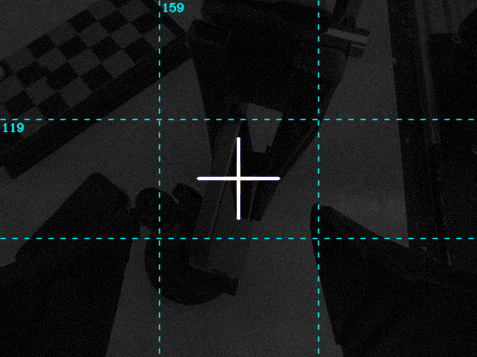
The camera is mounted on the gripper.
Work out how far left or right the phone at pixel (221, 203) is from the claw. 0.2 centimeters to the left.
